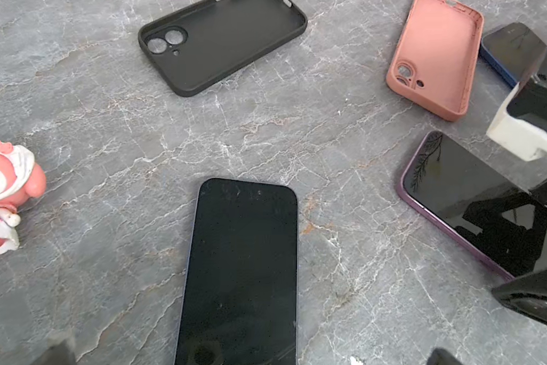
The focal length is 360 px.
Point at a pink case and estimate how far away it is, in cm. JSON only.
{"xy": [431, 72], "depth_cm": 34.1}
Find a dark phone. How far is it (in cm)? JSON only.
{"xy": [235, 363], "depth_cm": 20.4}
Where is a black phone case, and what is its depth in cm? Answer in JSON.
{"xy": [249, 18], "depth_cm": 33.7}
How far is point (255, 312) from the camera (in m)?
0.217
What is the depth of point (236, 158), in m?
0.272
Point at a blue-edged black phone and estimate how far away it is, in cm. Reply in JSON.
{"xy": [512, 47], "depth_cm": 35.9}
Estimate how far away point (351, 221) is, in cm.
26.1
